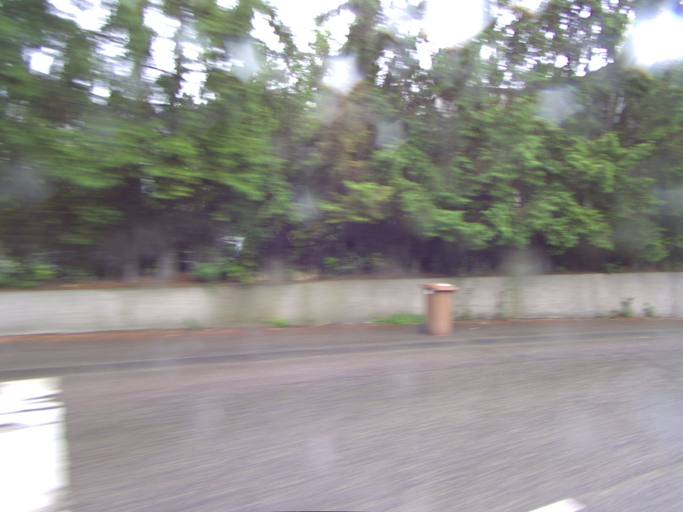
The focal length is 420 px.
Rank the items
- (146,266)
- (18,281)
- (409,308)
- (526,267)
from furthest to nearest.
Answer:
(526,267), (409,308), (146,266), (18,281)

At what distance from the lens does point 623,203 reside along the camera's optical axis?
1040cm

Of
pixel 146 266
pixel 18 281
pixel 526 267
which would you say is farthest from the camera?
pixel 526 267

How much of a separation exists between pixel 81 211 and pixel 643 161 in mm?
14772

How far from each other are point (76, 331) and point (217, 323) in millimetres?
2245

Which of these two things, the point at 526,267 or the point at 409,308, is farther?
the point at 526,267

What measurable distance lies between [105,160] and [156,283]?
2359 millimetres

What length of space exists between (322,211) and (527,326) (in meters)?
5.19

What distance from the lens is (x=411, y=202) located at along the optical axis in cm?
826

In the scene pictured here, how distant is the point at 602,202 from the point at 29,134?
13.9 metres

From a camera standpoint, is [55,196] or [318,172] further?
[318,172]

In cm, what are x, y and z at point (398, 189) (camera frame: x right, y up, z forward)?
(118, 134, 884)

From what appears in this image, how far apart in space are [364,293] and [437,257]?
7.86 feet

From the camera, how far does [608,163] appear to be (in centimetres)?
1078

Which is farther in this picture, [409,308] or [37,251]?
[409,308]

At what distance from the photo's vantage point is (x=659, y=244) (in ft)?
41.6

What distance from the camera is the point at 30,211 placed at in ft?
20.9

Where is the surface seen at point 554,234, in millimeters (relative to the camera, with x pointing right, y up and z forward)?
(4980, 472, 10091)

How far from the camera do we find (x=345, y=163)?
8.05 m

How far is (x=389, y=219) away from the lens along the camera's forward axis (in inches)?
377

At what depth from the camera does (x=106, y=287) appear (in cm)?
691

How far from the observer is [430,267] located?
1062 centimetres

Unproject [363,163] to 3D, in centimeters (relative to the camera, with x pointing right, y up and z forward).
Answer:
(49, 206, 978)
